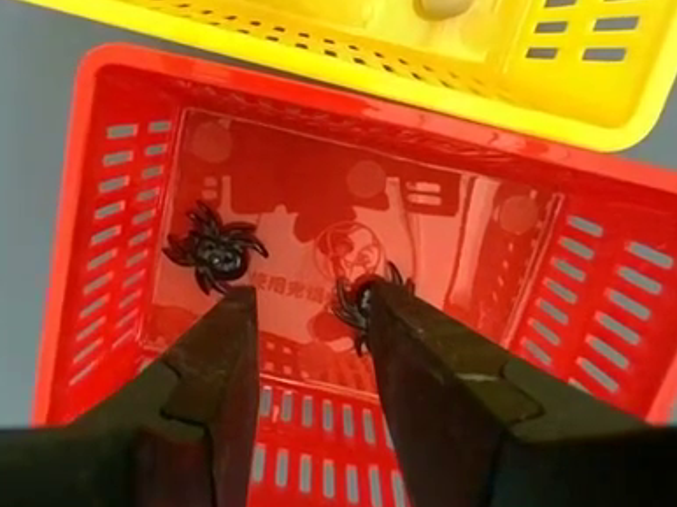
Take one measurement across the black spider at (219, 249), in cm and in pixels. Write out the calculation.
Physical size ≈ 2.4 cm
Endpoints: (191, 222), (244, 273)
Size in pixels = √((244 − 191)² + (273 − 222)²) = 74 px
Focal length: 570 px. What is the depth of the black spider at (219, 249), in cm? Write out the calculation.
Depth = focal length × physical size / size in pixels = 570 × 2.4 / 74 = 18.5 cm
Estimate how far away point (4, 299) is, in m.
0.206
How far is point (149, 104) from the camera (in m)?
0.155
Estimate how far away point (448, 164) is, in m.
0.174
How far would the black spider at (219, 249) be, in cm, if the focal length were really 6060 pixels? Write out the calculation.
Depth = focal length × physical size / size in pixels = 6060 × 2.4 / 74 = 196.5 cm
